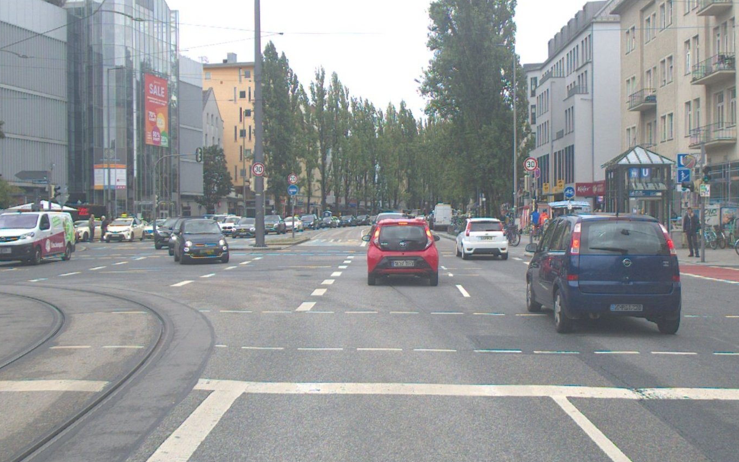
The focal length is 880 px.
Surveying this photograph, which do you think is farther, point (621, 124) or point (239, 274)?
point (621, 124)

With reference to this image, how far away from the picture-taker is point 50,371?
8839 mm

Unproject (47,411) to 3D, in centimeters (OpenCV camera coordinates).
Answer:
(-254, 135, 707)

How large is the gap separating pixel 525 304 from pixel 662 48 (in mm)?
53380

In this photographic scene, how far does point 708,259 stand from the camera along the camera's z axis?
30.3 metres

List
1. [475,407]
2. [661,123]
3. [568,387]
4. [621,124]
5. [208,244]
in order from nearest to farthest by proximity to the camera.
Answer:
[475,407] → [568,387] → [208,244] → [661,123] → [621,124]

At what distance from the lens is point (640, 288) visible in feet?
37.0

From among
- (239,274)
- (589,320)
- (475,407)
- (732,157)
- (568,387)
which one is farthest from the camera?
(732,157)

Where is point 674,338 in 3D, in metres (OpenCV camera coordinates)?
(4.04, 1.36, 11.60)

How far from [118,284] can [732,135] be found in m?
41.9

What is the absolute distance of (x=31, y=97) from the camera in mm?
80264

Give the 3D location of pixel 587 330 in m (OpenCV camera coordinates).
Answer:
(3.12, 1.35, 12.51)

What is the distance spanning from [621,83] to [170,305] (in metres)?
65.4

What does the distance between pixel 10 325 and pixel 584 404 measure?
897cm

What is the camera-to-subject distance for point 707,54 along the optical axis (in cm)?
5526

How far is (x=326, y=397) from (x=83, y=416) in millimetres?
1969

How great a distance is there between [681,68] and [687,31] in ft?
8.17

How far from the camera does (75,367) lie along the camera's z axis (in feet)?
30.1

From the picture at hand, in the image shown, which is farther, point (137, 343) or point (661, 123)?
point (661, 123)

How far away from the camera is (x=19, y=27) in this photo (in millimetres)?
78288

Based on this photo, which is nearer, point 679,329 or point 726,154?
point 679,329

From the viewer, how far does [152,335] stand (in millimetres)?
11662

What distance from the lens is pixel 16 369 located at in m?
9.05
